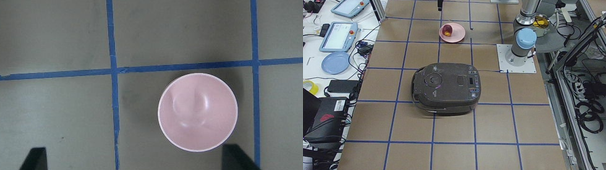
**Is the small pink bowl located at <198, 112> within a radius of 20 cm around the gripper fingertips? True or false?**
false

